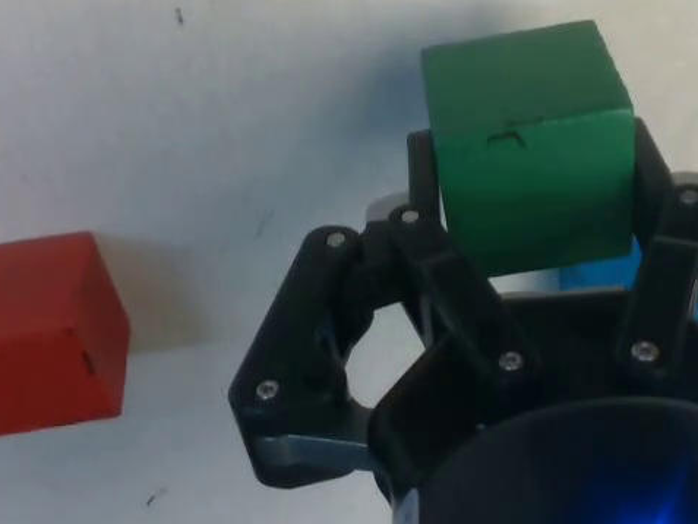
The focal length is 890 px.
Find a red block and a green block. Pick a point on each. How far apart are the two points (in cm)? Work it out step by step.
Red block: at (32, 322), depth ≈ 29.3 cm
Green block: at (553, 147), depth ≈ 19.2 cm
Offset across the image ≈ 16.0 cm
Depth offset = 29.3 - 19.2 = 10.1 cm
Straight-line distance = sqrt(offset across the image^2 + depth offset^2) = sqrt(16.0^2 + 10.1^2) = 18.9 cm
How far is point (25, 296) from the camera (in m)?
0.303
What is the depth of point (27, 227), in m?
0.322
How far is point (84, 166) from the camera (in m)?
0.308
